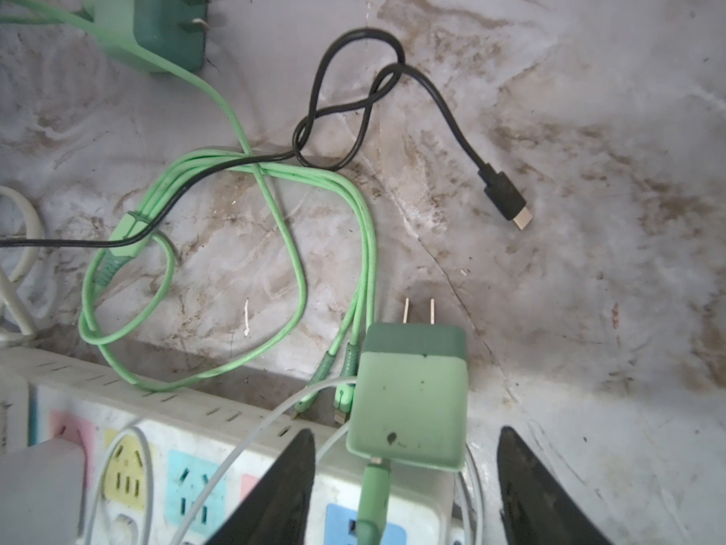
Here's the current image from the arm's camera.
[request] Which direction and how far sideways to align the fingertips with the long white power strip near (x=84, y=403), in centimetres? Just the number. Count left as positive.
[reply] 16.8
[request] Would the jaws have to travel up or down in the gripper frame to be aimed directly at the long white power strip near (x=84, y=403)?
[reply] down
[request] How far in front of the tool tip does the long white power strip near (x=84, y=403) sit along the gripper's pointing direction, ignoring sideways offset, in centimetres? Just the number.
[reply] 4.9
